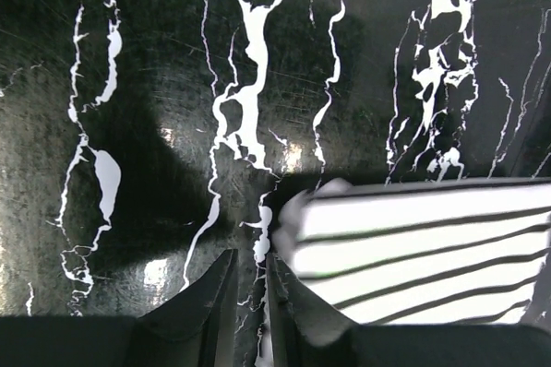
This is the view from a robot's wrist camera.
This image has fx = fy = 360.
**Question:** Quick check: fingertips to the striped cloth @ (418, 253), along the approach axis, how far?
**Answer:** 3 cm.

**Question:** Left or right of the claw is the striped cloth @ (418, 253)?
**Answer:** Going by the photo, right.

